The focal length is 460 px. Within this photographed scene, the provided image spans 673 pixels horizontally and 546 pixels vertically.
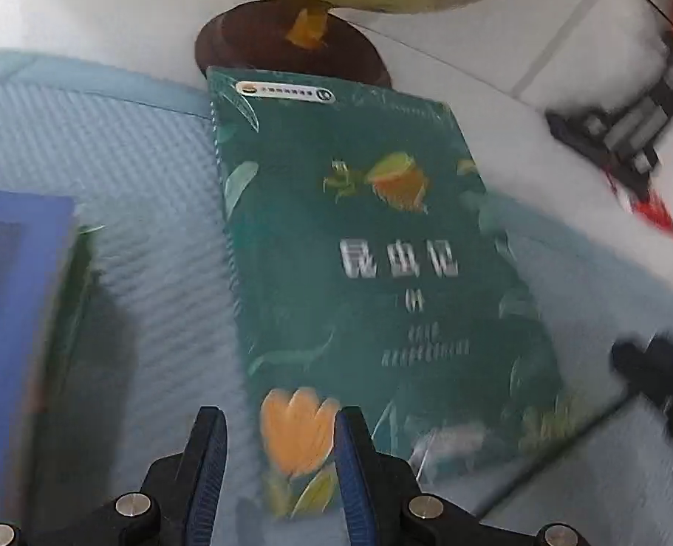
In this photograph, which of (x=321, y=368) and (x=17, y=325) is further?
(x=321, y=368)

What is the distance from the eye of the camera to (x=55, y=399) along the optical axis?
5.28 inches

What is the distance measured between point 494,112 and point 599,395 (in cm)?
24.3

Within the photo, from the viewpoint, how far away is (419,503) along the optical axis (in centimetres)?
7.6

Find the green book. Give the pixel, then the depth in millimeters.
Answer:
(376, 283), 202 millimeters

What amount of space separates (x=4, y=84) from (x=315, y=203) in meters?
0.196

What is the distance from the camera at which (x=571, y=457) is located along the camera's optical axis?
0.683ft

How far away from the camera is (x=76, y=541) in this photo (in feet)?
0.188

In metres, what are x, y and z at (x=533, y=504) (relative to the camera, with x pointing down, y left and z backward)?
(0.109, -0.100, -0.187)

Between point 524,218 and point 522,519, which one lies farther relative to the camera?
point 524,218

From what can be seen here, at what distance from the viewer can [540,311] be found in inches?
9.80

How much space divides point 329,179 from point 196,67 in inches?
4.94

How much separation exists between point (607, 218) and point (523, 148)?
0.101 metres

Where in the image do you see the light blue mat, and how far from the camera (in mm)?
(148, 223), 184 mm

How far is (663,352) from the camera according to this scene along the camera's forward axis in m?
0.157

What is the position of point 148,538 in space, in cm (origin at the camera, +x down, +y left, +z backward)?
(4.7, 3.2, -6.6)

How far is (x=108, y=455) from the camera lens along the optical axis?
13.3 cm

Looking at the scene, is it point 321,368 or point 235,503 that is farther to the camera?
point 321,368

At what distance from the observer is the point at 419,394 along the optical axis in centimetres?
18.5
